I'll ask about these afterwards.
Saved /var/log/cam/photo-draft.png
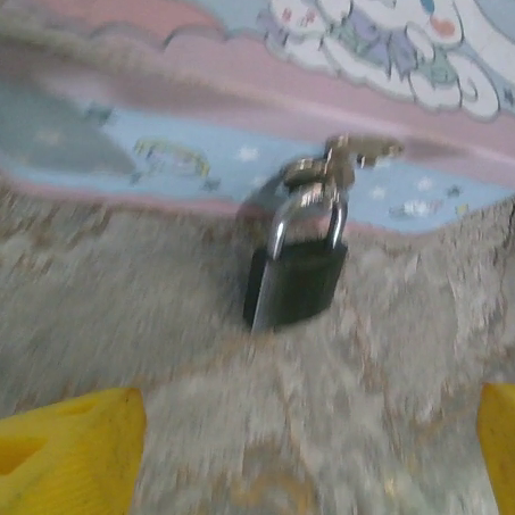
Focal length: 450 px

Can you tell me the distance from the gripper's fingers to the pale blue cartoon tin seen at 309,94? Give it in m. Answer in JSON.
{"value_m": 0.066}
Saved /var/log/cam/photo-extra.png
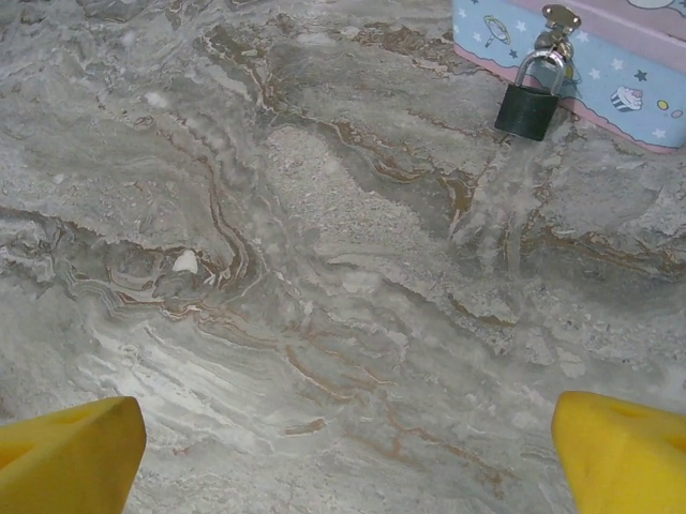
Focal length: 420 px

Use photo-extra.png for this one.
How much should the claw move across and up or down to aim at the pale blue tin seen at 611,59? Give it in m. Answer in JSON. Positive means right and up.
{"right_m": 0.144, "up_m": 0.073}
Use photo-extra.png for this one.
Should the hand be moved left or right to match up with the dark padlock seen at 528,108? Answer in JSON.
{"value": "right"}
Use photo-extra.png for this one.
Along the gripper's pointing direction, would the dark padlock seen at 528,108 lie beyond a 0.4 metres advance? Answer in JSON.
{"value": false}
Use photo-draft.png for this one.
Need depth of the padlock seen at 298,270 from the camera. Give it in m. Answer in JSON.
{"value_m": 0.136}
